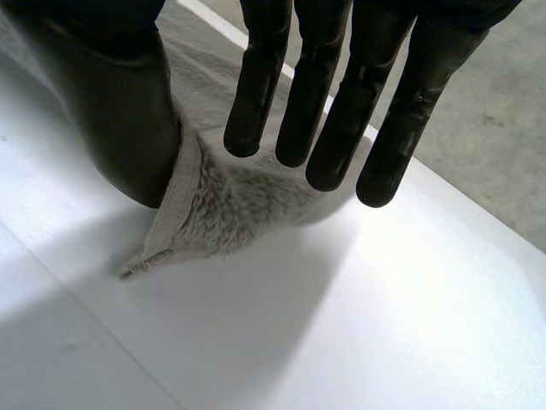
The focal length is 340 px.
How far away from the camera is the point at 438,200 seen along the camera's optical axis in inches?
15.63

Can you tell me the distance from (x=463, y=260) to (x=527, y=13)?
0.390 meters

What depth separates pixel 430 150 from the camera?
546 millimetres

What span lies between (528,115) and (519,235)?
0.596ft

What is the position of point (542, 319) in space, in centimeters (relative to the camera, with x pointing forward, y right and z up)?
(28.3, 22.5, -9.5)

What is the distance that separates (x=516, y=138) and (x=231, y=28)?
1.617ft

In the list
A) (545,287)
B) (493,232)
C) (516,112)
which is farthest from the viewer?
(516,112)

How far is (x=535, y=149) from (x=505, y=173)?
0.049 m

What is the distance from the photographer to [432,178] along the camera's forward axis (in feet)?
1.577

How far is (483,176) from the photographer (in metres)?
0.525

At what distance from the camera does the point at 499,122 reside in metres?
0.495

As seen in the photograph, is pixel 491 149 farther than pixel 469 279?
Yes

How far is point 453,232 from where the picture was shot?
321 mm

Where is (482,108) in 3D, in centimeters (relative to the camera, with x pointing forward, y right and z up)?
(49.9, 31.1, 14.3)

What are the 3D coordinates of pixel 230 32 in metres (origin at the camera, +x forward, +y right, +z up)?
(0.580, -0.073, 0.299)

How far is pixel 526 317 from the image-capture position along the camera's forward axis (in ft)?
0.876

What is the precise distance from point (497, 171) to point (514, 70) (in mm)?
144

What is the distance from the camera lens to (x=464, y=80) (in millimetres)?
497

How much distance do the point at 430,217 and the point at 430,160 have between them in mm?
268

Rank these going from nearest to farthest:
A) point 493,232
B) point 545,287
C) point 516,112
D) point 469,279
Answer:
point 469,279 < point 545,287 < point 493,232 < point 516,112

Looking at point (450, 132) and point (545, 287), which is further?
point (450, 132)

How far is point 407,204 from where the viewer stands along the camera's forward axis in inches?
12.77

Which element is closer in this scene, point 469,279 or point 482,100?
point 469,279
